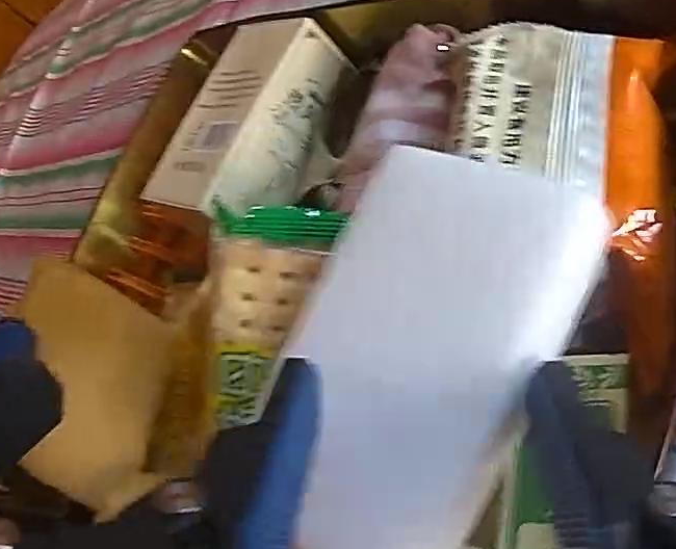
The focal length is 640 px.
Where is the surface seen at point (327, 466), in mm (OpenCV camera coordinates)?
(-3, 43, 140)

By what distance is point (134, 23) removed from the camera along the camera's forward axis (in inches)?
20.60

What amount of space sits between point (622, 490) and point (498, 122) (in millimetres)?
110

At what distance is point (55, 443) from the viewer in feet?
0.696

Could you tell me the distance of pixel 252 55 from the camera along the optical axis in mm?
268

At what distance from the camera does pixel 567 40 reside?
163 millimetres

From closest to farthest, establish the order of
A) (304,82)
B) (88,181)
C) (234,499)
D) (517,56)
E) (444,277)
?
1. (234,499)
2. (444,277)
3. (517,56)
4. (304,82)
5. (88,181)

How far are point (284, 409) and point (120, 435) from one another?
131mm

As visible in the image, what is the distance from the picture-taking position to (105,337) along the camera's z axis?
223 mm

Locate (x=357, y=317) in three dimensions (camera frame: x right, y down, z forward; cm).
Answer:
(0.4, 1.0, 14.6)

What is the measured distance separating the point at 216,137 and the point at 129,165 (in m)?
0.083

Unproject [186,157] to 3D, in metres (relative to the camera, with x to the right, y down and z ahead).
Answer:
(-0.064, -0.048, 0.262)

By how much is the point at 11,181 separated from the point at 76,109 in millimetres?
110

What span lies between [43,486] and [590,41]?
1.019 ft

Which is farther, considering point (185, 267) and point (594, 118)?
point (185, 267)

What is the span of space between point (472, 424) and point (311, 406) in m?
0.032

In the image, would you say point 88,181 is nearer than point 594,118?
No

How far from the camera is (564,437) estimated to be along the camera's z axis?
0.096m

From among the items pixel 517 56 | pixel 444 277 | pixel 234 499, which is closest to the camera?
pixel 234 499

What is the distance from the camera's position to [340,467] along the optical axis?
13.8 cm

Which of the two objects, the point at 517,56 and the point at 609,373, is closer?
the point at 609,373

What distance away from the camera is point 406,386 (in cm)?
13.4

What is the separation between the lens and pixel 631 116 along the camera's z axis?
146 mm
